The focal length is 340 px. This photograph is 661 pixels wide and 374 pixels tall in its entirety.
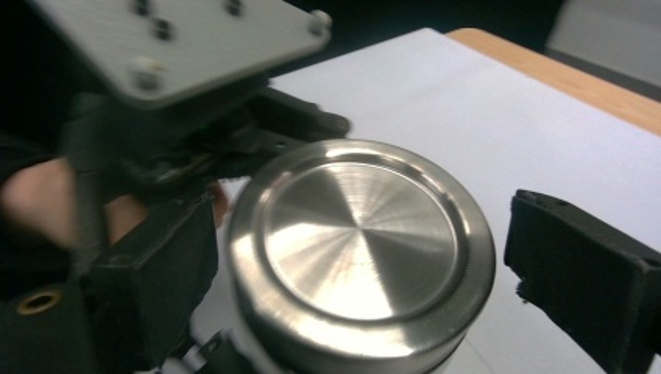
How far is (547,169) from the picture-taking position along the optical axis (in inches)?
12.67

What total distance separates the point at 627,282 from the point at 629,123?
0.41 meters

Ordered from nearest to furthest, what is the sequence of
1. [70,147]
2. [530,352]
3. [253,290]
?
[253,290] → [70,147] → [530,352]

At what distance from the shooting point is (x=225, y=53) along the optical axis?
83mm

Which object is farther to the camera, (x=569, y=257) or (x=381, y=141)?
(x=381, y=141)

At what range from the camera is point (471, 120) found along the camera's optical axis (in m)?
0.38

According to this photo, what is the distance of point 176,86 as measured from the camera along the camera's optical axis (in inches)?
2.90

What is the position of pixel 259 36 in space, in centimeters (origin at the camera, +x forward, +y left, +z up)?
(8.9, 1.9, 4.0)

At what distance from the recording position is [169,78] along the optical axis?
73 mm

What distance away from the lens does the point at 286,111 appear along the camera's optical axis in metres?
0.15

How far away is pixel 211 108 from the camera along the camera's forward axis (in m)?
0.10

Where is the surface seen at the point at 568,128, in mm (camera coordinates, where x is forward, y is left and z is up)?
(360, -255, 62)

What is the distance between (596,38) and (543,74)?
158.6 cm

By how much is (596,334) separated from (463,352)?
16.9 centimetres

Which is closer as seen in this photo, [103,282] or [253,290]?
[103,282]

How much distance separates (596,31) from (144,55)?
211.9 cm

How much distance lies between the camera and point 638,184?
0.30 metres
